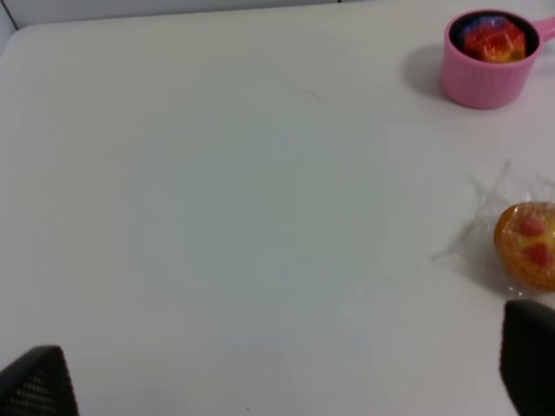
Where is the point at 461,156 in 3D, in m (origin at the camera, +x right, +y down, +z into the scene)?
(0.174, -0.045, 0.500)

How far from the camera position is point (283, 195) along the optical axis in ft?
1.582

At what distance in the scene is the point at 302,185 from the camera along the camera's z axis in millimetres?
488

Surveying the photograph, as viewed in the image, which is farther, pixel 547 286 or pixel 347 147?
pixel 347 147

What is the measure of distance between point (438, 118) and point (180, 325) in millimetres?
323

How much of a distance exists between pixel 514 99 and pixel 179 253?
0.361 meters

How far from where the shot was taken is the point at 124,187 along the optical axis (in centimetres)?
50.0

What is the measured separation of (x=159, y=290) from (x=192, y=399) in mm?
95

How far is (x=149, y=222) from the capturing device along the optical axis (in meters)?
0.472

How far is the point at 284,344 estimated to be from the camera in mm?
392

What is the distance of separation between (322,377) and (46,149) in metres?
0.360

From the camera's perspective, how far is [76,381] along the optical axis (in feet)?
1.258

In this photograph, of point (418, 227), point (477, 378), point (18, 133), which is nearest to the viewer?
point (477, 378)

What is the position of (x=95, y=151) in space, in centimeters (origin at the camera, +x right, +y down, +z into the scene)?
(-18.2, -5.3, 53.4)

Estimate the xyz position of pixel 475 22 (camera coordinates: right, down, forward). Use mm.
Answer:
(191, -175, 512)

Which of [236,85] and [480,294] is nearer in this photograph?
[480,294]

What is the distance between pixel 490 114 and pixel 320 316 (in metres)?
0.283

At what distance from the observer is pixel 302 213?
0.468 meters

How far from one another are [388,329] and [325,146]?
198 millimetres

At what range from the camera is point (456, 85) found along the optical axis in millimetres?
525

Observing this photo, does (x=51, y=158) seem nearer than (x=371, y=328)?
No

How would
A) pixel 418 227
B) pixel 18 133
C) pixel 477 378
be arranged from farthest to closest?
pixel 18 133
pixel 418 227
pixel 477 378

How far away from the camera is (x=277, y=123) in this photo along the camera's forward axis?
544mm
